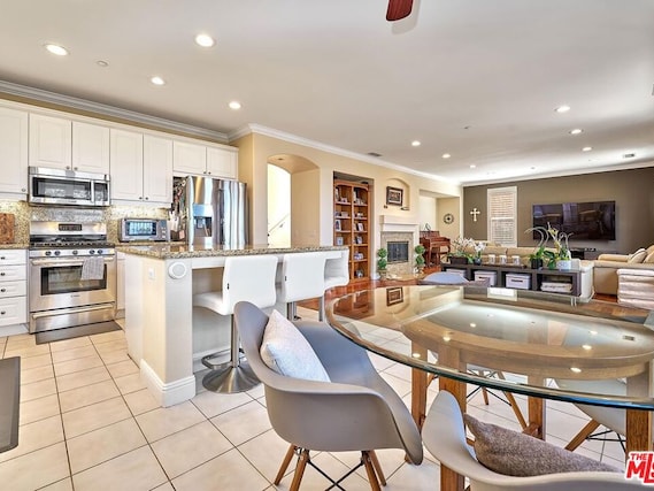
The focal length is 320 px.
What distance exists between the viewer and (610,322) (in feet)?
5.47

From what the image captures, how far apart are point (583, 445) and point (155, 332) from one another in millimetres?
2486

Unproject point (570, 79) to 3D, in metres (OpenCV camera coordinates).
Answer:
(2.54, -1.74, 3.47)

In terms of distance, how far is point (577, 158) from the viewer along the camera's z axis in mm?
7090

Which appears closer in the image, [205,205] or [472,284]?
[472,284]

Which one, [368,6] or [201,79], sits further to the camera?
[201,79]

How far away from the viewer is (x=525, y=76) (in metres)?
3.38

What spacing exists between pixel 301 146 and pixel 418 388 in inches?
180

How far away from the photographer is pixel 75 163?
355 cm

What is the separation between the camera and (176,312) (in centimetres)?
196

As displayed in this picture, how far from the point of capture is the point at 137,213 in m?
4.28

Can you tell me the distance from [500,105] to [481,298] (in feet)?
9.98

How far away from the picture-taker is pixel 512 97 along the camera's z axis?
389 cm

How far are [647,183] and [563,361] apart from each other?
9245mm

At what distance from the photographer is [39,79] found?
3.22 meters

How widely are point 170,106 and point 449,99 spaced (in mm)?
3457

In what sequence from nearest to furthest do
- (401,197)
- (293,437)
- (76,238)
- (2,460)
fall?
1. (293,437)
2. (2,460)
3. (76,238)
4. (401,197)

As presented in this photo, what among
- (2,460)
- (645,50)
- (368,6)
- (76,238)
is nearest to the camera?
(2,460)

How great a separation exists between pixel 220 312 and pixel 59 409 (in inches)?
43.4

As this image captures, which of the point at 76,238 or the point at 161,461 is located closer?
the point at 161,461

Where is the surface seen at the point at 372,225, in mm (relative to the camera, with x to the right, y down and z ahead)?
(1001, -433, 7146)

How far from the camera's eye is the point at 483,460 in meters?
0.60

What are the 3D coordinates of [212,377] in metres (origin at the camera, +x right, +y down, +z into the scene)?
(-0.85, 0.97, 2.30)
